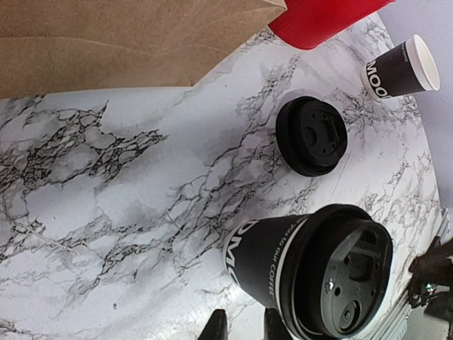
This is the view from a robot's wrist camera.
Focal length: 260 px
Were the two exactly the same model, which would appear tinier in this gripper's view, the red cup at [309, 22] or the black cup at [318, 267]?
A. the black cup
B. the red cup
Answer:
B. the red cup
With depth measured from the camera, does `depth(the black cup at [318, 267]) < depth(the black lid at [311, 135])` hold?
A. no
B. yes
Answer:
B. yes
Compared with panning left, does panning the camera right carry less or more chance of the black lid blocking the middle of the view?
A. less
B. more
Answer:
B. more
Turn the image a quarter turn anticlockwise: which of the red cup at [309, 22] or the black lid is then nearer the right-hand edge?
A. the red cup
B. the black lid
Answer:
B. the black lid
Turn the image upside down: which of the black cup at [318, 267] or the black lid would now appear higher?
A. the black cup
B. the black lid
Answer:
A. the black cup
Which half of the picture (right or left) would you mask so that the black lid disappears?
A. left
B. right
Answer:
B. right
